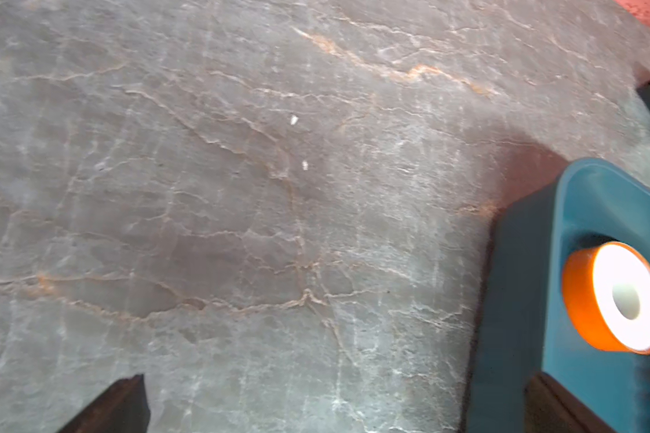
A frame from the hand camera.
Tell me the along-axis distance from the gripper's tips to the printed orange roll seen at <608, 281>.
a. 14.9 centimetres
b. 29.2 centimetres
a. 14.9 centimetres
Does the printed orange roll seen at <608, 281> lie on the left-hand or right-hand side of the gripper?
a. left
b. right
b. right
